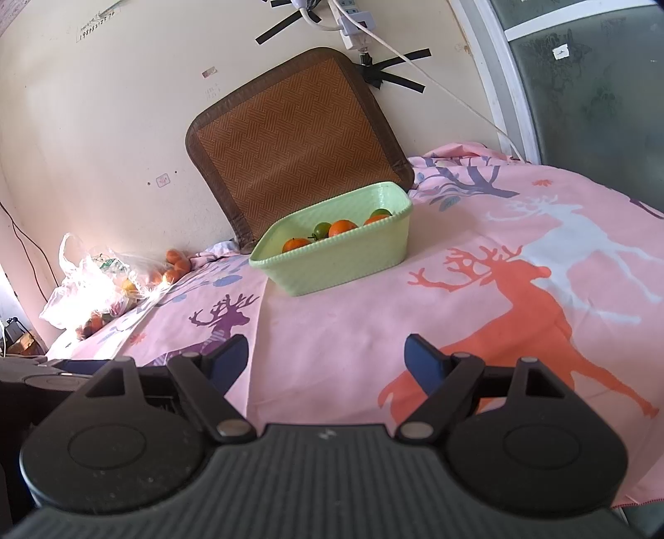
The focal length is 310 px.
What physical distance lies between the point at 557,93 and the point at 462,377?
546mm

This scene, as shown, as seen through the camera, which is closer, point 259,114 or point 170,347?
point 170,347

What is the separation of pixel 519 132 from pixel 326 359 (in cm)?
60.8

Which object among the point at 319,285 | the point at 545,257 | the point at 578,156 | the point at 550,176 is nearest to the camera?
the point at 545,257

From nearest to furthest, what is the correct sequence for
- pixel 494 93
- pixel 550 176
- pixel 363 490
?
1. pixel 363 490
2. pixel 550 176
3. pixel 494 93

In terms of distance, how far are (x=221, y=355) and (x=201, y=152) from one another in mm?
567

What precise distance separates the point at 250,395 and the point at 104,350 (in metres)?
0.340

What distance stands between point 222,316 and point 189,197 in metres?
0.387

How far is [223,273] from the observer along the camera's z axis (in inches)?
19.33

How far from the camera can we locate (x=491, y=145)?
57.9 centimetres

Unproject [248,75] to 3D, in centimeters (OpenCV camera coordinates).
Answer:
(-14.9, -38.0, 52.1)

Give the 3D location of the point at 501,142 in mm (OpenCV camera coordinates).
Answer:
(394, -275, 565)

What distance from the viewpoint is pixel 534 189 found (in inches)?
12.44

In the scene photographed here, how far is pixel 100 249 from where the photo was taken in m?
0.582

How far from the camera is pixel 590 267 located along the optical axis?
0.550ft

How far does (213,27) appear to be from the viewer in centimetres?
47.1

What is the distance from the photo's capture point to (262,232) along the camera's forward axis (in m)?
0.626

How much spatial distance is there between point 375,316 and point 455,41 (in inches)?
24.77

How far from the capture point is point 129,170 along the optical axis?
1.909ft

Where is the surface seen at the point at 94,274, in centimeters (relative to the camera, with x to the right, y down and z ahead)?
(-48.2, 1.7, 52.2)

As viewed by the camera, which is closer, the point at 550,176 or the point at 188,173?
the point at 550,176

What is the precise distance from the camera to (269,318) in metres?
0.287

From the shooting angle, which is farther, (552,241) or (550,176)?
(550,176)
